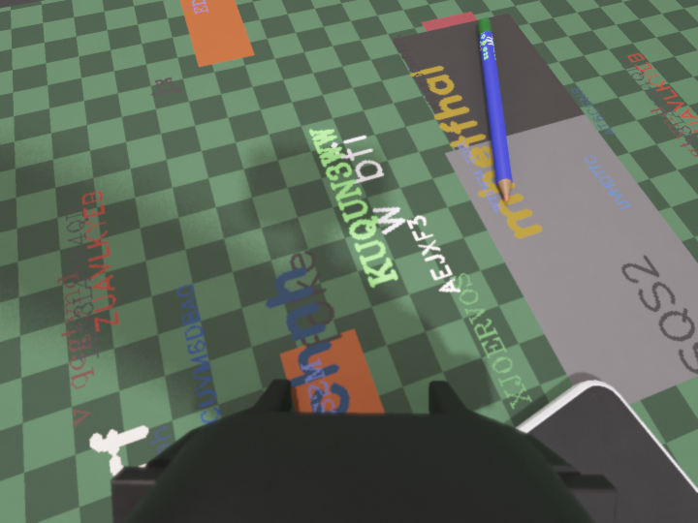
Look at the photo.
Prompt: Answer this for the image: the pen @ (x=494, y=108) closer to the camera than the surface at (x=653, y=301)?
Response: No

Prompt: Is the camera more than 3.6 inches away from the surface at (x=109, y=124)?
Response: Yes

Prompt: Could you tell me how far apart the surface at (x=110, y=61) and the pen @ (x=494, y=108) really are (inches)? A rough figure will do. Leave out the unit.
Response: 8

Prompt: The surface at (x=519, y=321) is less than 10 inches from camera, true?
Response: Yes

Prompt: Tell me the distance between the camera and the surface at (x=57, y=22). Measure in inches. A rough figure will do. Leave out the unit.
Response: 9

